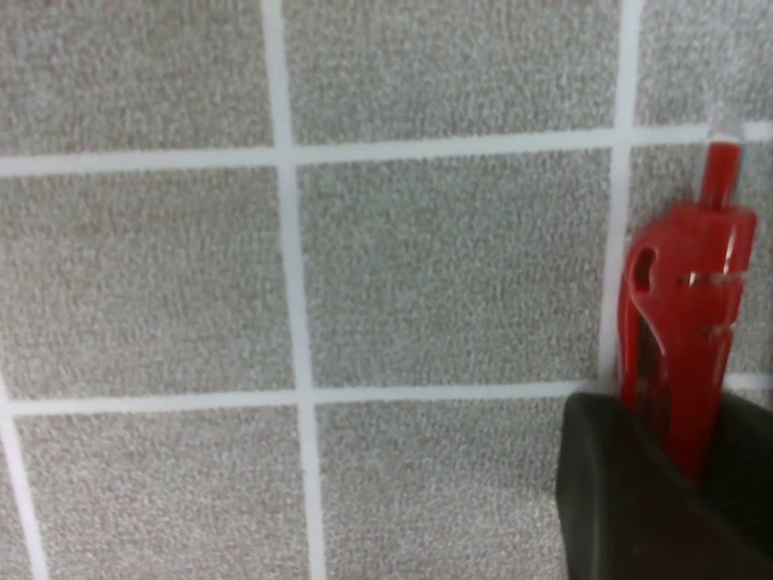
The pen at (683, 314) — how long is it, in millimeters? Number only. 42
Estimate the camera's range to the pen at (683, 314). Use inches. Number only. 4.0
